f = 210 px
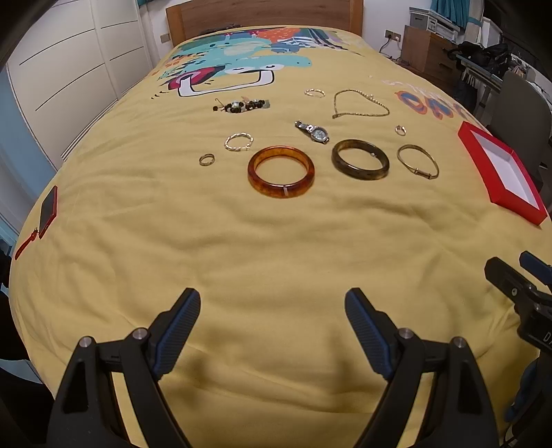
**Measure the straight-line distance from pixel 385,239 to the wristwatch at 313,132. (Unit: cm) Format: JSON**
{"estimate_cm": 17.9}

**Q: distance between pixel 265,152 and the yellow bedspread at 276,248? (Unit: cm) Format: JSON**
{"estimate_cm": 12.6}

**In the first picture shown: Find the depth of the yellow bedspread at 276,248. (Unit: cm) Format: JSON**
{"estimate_cm": 18.8}

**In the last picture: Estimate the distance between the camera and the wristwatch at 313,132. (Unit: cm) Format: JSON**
{"estimate_cm": 27.0}

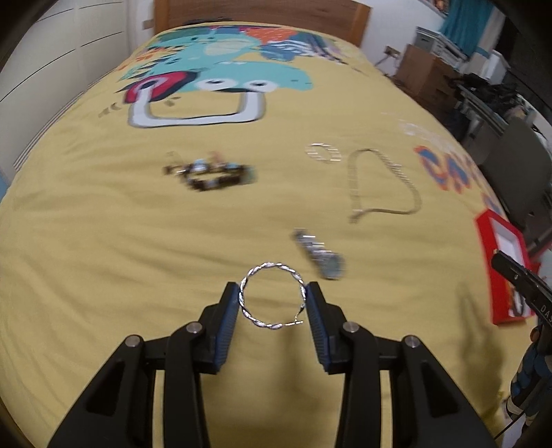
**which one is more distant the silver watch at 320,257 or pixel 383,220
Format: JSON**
{"estimate": "pixel 383,220"}

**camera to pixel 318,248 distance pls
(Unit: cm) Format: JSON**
{"estimate_cm": 19.0}

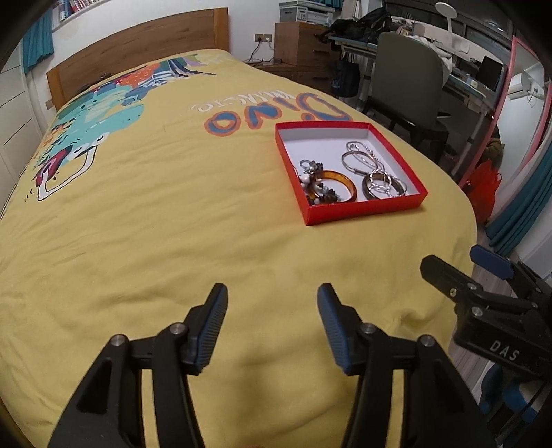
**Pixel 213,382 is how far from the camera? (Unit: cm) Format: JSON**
{"estimate_cm": 15.2}

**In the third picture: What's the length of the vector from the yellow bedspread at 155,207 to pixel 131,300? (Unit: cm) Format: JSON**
{"estimate_cm": 13.7}

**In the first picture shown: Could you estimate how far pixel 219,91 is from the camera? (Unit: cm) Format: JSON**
{"estimate_cm": 37.8}

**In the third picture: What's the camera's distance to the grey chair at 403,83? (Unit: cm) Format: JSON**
{"estimate_cm": 68.0}

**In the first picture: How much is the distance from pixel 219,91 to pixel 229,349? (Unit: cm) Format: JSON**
{"estimate_cm": 46.9}

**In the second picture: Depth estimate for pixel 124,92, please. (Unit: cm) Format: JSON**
{"estimate_cm": 33.7}

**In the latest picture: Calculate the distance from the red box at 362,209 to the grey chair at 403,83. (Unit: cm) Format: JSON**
{"estimate_cm": 95.2}

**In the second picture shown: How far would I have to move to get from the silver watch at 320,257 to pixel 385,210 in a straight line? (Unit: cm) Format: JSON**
{"estimate_cm": 10.7}

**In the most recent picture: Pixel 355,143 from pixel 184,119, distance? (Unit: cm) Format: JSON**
{"estimate_cm": 39.3}

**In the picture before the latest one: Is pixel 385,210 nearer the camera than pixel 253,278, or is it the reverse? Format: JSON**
{"estimate": "pixel 253,278"}

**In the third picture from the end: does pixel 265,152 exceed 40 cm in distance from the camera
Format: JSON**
{"estimate": false}

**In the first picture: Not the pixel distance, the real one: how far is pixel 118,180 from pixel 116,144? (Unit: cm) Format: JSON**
{"estimate_cm": 14.7}

